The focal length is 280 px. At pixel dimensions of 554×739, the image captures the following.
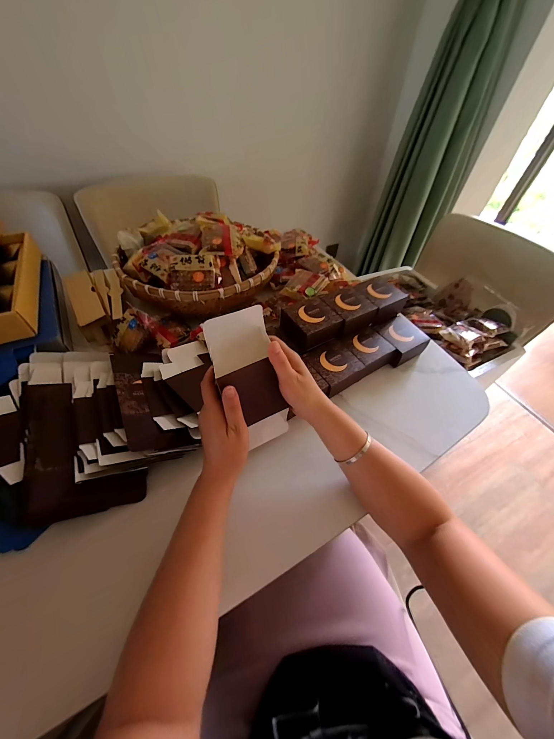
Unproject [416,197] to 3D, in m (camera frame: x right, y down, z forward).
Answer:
(0.567, -0.697, 1.144)

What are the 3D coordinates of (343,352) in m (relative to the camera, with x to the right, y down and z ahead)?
(0.125, -0.033, 0.535)

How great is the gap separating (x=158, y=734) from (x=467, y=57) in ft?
5.23

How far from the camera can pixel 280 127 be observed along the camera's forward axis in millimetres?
1300

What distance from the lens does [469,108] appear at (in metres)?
0.96

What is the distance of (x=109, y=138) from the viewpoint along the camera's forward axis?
1.10m

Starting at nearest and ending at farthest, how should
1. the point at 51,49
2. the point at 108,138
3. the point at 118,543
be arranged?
the point at 118,543
the point at 51,49
the point at 108,138

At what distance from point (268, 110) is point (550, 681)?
68.68 inches

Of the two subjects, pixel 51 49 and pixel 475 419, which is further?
pixel 51 49

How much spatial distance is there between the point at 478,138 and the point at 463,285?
2.037 ft

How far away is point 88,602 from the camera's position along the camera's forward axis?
34.9 cm

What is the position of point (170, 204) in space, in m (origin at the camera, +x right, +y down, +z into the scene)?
(-0.343, -0.529, 0.906)

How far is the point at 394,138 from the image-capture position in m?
1.31

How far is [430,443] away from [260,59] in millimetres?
1554

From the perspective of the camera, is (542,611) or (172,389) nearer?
(542,611)

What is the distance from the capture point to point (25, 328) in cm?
45.2

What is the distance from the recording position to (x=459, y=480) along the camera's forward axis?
1.16 m

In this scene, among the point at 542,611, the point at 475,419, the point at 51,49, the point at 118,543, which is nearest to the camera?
the point at 542,611

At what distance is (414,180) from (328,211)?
0.52 metres

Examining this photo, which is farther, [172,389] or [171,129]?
[171,129]

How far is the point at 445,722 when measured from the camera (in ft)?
1.21

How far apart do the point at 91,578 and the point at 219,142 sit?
1561 millimetres

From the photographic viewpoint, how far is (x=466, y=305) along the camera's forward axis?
0.85 m
